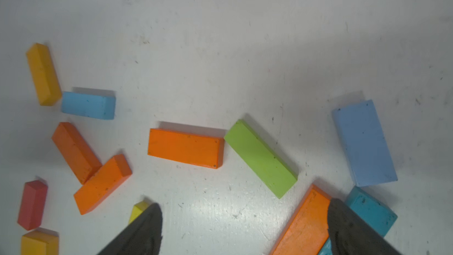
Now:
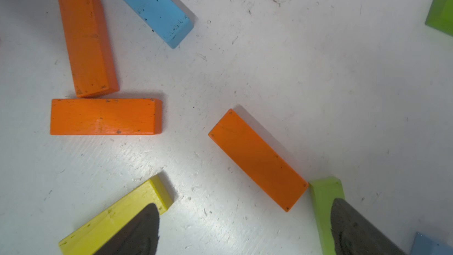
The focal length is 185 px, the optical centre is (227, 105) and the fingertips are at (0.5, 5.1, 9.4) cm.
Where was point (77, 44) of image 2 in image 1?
[68, 155]
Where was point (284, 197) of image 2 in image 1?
[209, 159]
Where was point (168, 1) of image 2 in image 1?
[93, 96]
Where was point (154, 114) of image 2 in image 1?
[117, 165]
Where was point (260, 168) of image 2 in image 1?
[184, 151]
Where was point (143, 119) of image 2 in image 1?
[114, 172]
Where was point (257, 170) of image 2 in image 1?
[184, 154]
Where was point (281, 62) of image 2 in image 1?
[168, 74]
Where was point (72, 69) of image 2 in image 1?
[73, 170]
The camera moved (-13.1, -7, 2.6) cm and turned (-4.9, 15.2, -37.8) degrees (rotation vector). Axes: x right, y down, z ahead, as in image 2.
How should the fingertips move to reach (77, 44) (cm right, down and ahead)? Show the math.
In image 1: (68, 155)
Lens distortion: small
With the camera's turn undone = (68, 155) rotated by (4.9, -15.2, 37.8) degrees = (-35, -12)
Disparity in x = -35 − 77 = -112 px
Pixels from centre = -35 − 227 = -262 px
Depth = (focal length × move right − pixels from centre × move ahead) / disparity = (185 × (-13.1) − (-262) × 2.6) / (-112) = (-2423.5 − (-681.2)) / (-112) = -1742.3 / (-112) = 15.6 cm
Right of the camera ≈ -12.8 cm
Down from the camera ≈ -4.8 cm
From the fingertips = (right, down, depth) − fingertips = (-12.8, -4.8, 15.6) − (0.5, 5.1, 9.4) = (-13.3, -9.9, 6.2) cm
Would closing now pinch that exact spot? no
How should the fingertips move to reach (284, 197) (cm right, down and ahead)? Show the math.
In image 1: (209, 159)
Lens distortion: small
With the camera's turn undone = (209, 159) rotated by (4.9, -15.2, 37.8) degrees = (134, 107)
Disparity in x = 134 − 284 = -150 px
Pixels from centre = 134 − 227 = -93 px
Depth = (focal length × move right − pixels from centre × move ahead) / disparity = (185 × (-13.1) − (-93) × 2.6) / (-150) = (-2423.5 − (-241.8)) / (-150) = -2181.7 / (-150) = 14.5 cm
Right of the camera ≈ 4.4 cm
Down from the camera ≈ 6.7 cm
From the fingertips = (right, down, depth) − fingertips = (4.4, 6.7, 14.5) − (0.5, 5.1, 9.4) = (3.9, 1.6, 5.1) cm
Would closing now pinch that exact spot? no
